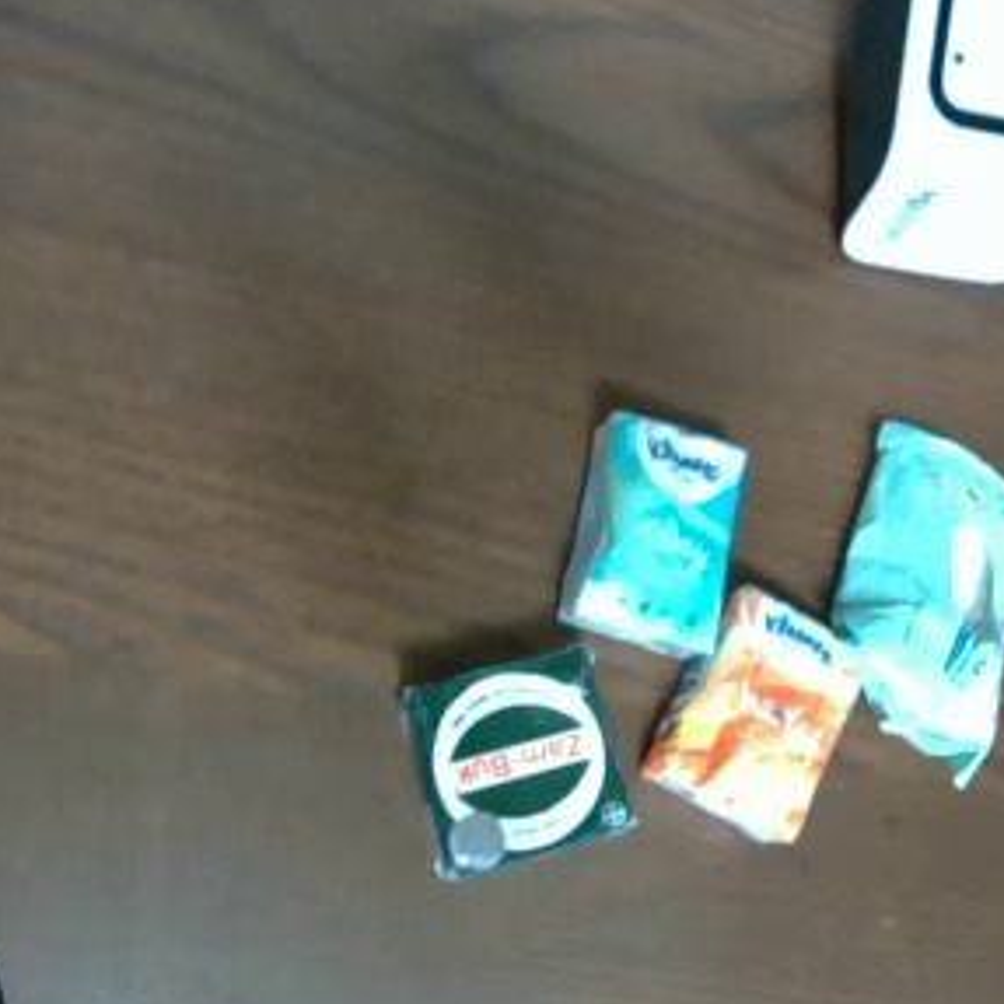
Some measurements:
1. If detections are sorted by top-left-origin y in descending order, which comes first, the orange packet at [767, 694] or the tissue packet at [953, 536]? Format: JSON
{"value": "the orange packet"}
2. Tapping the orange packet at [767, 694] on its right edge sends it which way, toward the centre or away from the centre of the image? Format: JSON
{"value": "toward the centre"}
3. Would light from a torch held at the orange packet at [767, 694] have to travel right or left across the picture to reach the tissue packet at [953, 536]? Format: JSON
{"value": "right"}
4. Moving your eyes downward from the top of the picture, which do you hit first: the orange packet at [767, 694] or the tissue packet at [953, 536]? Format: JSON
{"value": "the tissue packet"}
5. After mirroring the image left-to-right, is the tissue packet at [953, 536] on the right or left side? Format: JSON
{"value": "left"}
